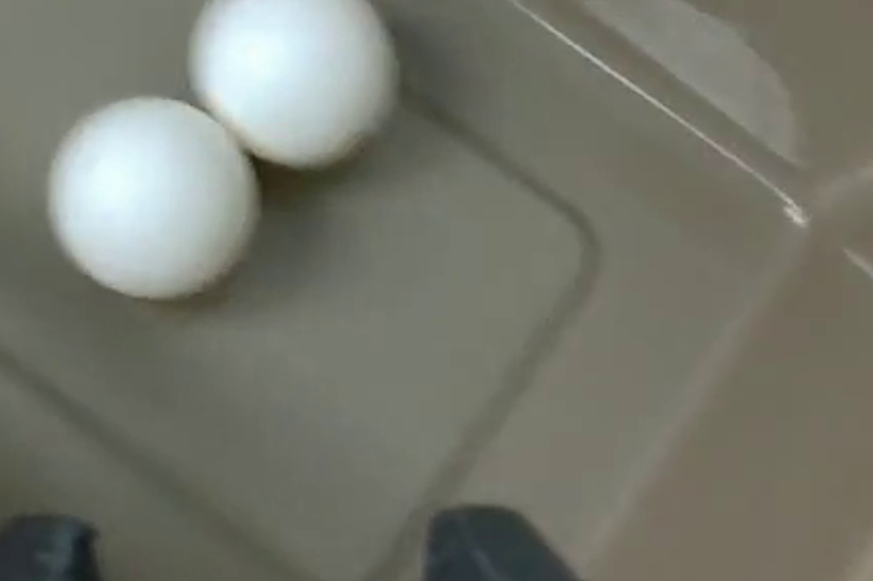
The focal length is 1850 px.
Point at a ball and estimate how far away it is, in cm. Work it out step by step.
Location: (151, 182)
Opposite edges: (49, 198), (255, 198)
Span in the image = 255 - 49 = 206 px
Physical span ≈ 4.1 cm
Distance = focal length * physical span / span in the image = 1850 * 4.1 / 206 = 36.8 cm
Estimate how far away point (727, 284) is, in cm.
39.3
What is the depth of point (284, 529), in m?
0.376
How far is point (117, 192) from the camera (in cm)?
35.6
